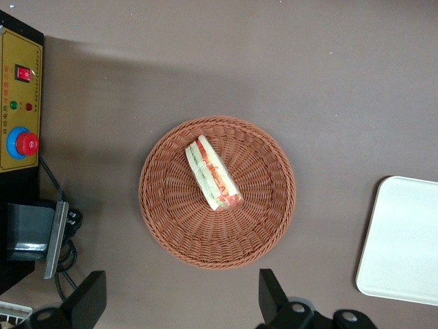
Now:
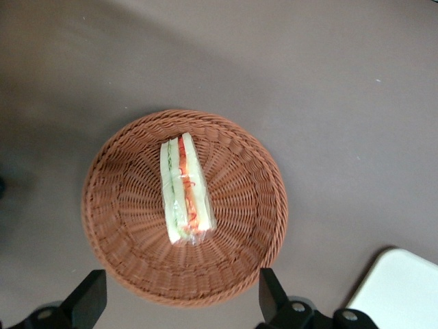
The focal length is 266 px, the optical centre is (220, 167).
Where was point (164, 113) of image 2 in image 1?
[181, 125]
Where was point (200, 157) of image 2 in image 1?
[216, 150]
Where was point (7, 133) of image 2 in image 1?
[74, 176]
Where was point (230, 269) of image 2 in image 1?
[264, 228]
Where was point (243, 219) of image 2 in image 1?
[261, 188]
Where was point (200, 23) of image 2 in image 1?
[187, 55]
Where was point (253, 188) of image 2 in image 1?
[262, 162]
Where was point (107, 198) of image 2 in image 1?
[157, 201]
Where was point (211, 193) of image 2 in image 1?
[232, 174]
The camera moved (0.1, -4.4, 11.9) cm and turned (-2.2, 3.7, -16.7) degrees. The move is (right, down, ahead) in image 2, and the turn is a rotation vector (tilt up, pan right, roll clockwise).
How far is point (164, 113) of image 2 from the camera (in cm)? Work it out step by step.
Match in image 1: (181, 125)
Lens distortion: small
With the camera's turn undone = (181, 125) rotated by (2.2, -3.7, 16.7) degrees = (179, 102)
Shift in x = 179 − 164 = 15 px
Pixels from centre = 179 − 220 = -41 px
Depth = (focal length × move right − pixels from centre × move ahead) ÷ shift = (266 × 0.1 − (-41) × 11.9) ÷ 15 = (26.6 − (-487.9)) ÷ 15 = 514.5 ÷ 15 = 34.3 cm
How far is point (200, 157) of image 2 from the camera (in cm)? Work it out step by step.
Match in image 1: (216, 150)
Lens distortion: small
With the camera's turn undone = (216, 150) rotated by (2.2, -3.7, 16.7) degrees = (206, 137)
Shift in y = 137 − 157 = -20 px
Pixels from centre = 137 − 167 = -30 px
Depth = (focal length × move down − pixels from centre × move ahead) ÷ shift = (266 × (-4.4) − (-30) × 11.9) ÷ (-20) = (-1170.4 − (-357)) ÷ (-20) = -813.4 ÷ (-20) = 40.7 cm
